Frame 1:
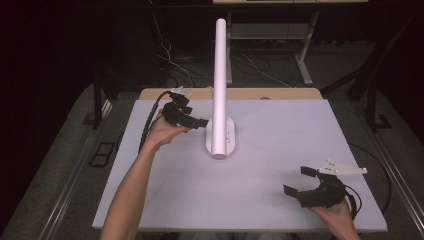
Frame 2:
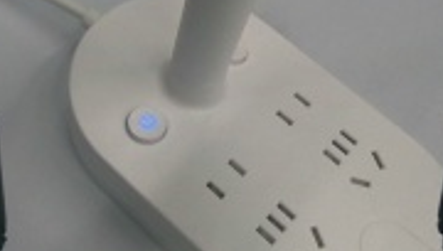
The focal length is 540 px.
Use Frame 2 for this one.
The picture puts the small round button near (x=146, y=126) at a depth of 204 millimeters.
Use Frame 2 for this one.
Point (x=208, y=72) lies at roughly 196 millimeters from the camera.
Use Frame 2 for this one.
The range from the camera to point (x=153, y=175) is 198 millimeters.
